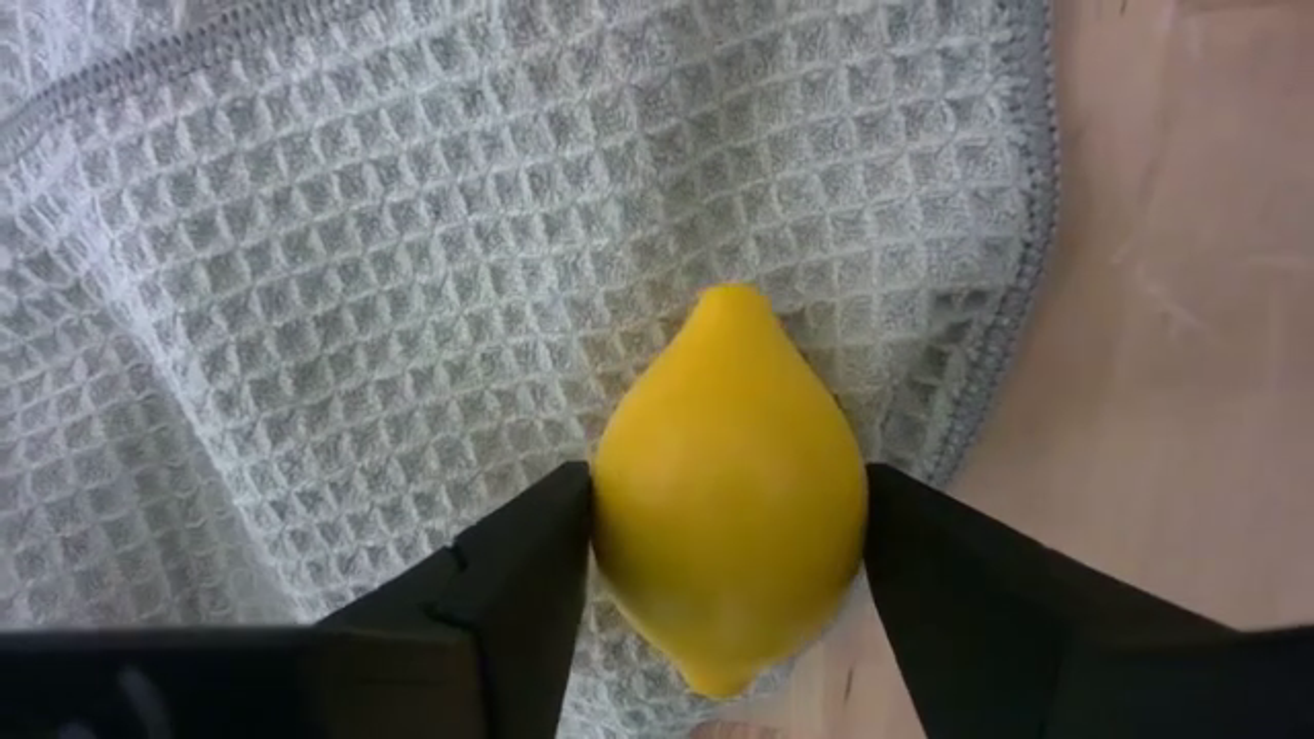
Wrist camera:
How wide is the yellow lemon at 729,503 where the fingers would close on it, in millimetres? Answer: roughly 43 millimetres
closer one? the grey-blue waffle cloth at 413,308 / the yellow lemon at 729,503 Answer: the yellow lemon
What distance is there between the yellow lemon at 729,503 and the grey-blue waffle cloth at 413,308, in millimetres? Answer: roughly 69 millimetres
